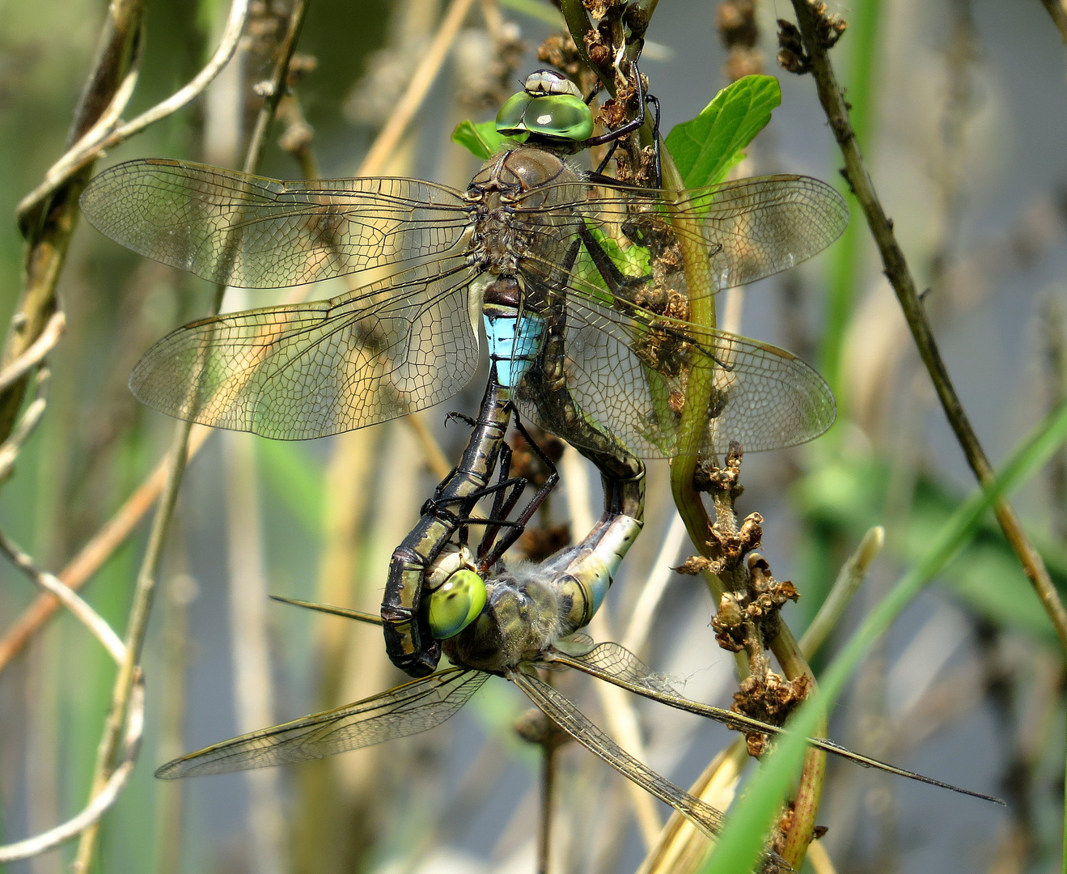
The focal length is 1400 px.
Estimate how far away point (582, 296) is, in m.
0.18
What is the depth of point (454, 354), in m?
0.20
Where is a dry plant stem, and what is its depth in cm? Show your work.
Location: (700, 522)
Opposite edges: (668, 159), (802, 863)
Size in the image = sqrt((802 - 668)^2 + (863 - 159)^2) = 717 px
Physical size ≈ 7.9 cm
Depth = focal length * physical size / size in the image = 1400 * 7.9 / 717 = 15.4 cm
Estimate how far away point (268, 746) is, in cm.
18.6
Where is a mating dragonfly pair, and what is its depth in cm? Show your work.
Location: (421, 345)
Opposite edges: (82, 198), (933, 781)
Size in the image = sqrt((933 - 82)^2 + (781 - 198)^2) = 1032 px
Physical size ≈ 13.9 cm
Depth = focal length * physical size / size in the image = 1400 * 13.9 / 1032 = 18.9 cm
